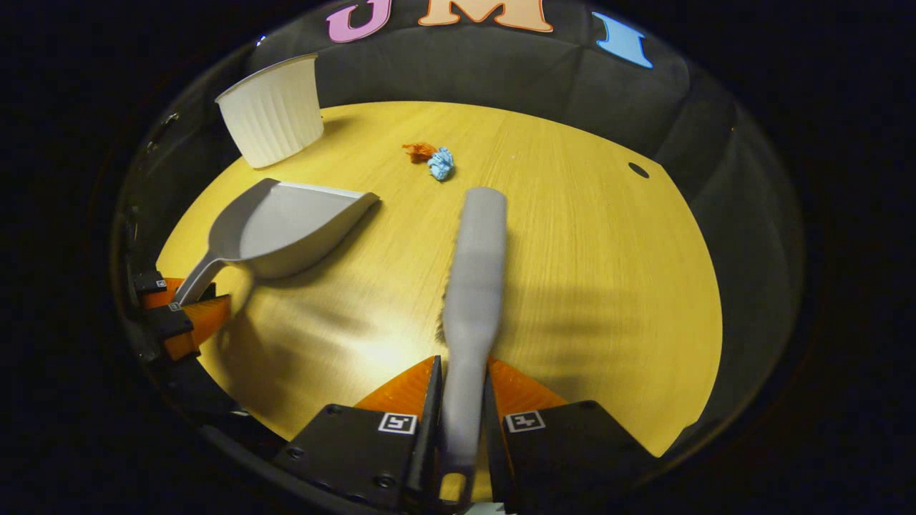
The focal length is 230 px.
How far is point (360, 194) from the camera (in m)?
0.249
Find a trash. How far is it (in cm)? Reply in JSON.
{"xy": [436, 162], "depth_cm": 26.2}
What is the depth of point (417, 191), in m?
0.257
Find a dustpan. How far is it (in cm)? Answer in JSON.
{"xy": [279, 225], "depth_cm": 22.5}
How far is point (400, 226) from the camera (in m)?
0.228
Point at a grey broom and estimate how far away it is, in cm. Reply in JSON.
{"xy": [476, 265], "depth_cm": 13.6}
